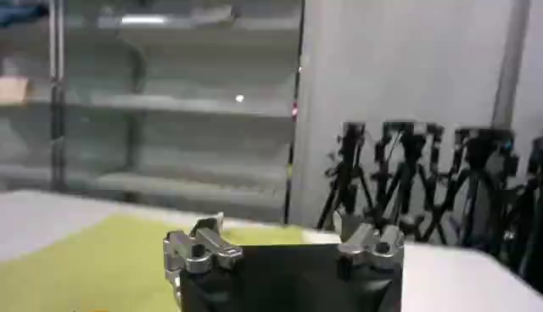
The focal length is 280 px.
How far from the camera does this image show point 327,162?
5.236ft

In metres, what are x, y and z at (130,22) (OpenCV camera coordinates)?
(-0.624, -0.598, 1.200)

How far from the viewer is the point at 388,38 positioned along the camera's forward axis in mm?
1519

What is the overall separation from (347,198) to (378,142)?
284 millimetres

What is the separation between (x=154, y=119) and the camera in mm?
1559

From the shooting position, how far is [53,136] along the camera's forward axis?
113.0cm

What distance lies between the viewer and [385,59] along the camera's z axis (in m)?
1.533

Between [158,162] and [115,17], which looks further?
[158,162]

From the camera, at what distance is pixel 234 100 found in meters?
1.530

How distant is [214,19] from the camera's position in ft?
3.561

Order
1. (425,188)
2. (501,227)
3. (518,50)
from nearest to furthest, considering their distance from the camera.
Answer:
1. (501,227)
2. (425,188)
3. (518,50)

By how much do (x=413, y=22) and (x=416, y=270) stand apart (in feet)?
4.792

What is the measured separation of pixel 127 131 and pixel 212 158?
0.489 meters

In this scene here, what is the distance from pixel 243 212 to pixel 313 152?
0.512 meters

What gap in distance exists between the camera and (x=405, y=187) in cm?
119.7

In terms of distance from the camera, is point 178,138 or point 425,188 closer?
point 425,188

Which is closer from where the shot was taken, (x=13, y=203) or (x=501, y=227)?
(x=13, y=203)

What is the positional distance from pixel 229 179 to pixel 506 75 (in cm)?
154.7

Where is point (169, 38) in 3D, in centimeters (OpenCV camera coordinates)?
(-50.1, -58.2, 132.4)

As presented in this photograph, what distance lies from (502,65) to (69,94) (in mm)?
2089

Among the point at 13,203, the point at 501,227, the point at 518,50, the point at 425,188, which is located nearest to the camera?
the point at 13,203

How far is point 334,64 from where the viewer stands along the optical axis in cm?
156.0

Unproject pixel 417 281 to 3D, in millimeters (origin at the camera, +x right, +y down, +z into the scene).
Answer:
(232, 195, 452)
